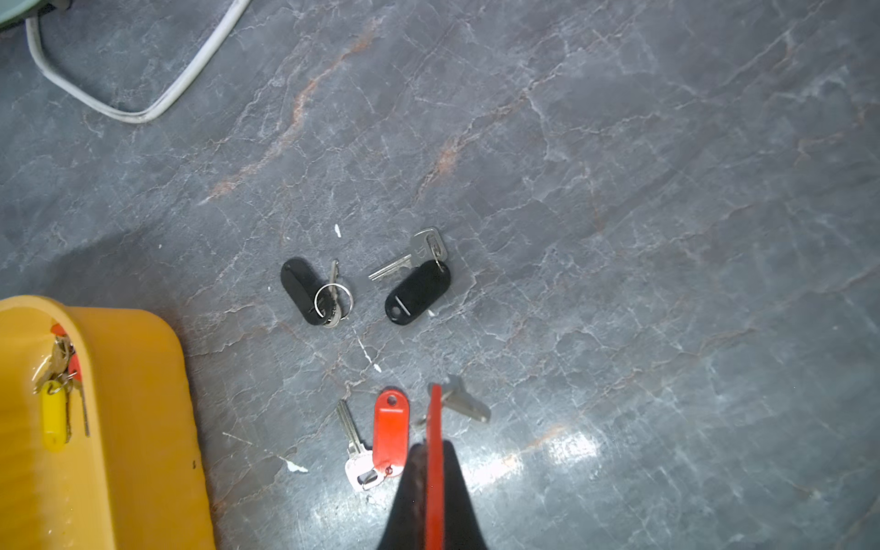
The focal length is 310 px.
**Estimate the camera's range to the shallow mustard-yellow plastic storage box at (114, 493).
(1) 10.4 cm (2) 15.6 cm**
(2) 15.6 cm

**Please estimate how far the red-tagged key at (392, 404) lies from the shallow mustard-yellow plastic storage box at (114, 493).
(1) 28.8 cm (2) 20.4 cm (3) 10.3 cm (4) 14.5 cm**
(4) 14.5 cm

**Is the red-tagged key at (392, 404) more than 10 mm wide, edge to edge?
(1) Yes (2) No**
(1) Yes

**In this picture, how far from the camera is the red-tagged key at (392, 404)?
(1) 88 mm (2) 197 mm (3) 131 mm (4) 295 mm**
(2) 197 mm

